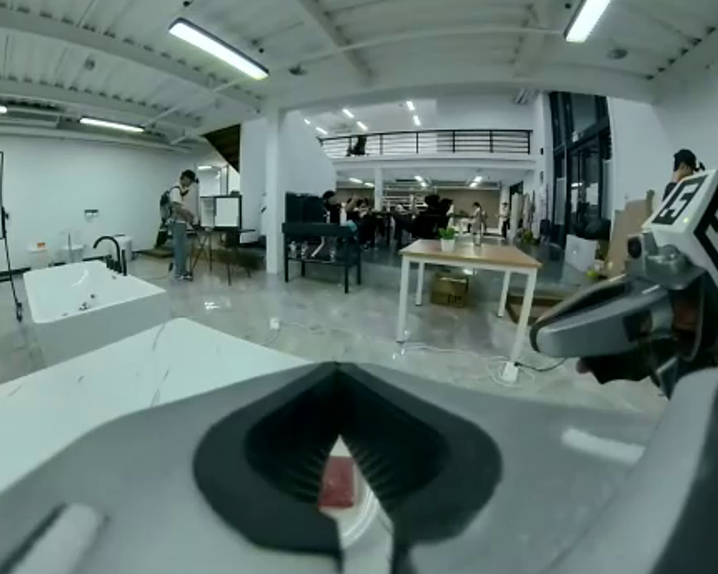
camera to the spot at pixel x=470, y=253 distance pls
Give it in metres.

1.878 metres

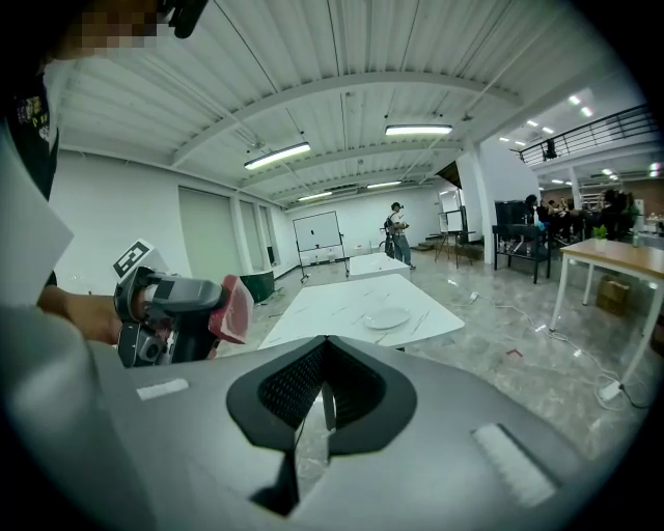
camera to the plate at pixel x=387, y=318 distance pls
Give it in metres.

0.553 metres

